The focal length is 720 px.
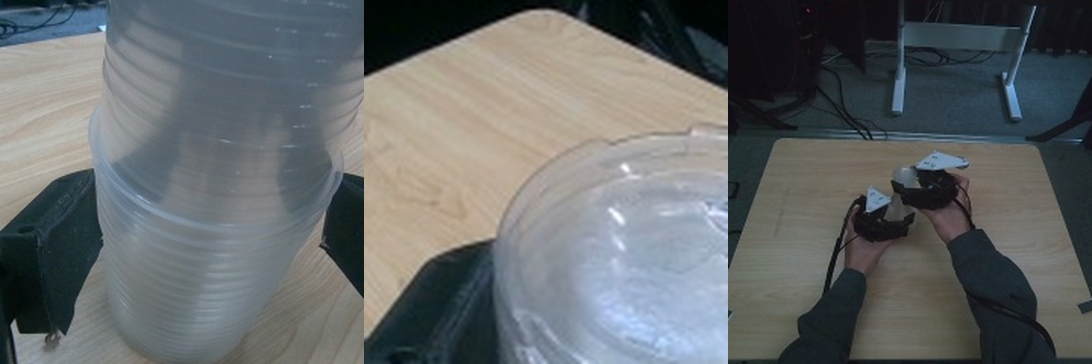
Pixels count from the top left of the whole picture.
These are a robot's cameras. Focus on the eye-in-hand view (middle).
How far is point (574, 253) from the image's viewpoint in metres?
0.091

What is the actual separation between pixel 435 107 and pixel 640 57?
14.7 cm

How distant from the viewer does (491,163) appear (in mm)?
423

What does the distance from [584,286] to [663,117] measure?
14.83 inches

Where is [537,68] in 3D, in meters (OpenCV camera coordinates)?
(-0.004, -0.077, 0.507)

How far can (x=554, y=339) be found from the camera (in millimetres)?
80

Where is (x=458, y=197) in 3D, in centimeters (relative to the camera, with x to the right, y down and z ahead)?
(-4.7, 0.9, 40.1)

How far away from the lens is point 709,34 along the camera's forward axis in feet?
4.911

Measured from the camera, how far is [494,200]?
398mm

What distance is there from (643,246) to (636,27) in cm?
153.7

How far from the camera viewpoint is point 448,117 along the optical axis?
0.465m

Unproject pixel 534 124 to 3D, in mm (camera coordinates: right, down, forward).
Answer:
(-6, -35, 454)

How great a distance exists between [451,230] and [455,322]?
30.3 cm

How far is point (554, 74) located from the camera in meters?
0.501

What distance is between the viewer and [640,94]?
476 mm

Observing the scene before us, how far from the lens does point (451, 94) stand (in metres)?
0.486
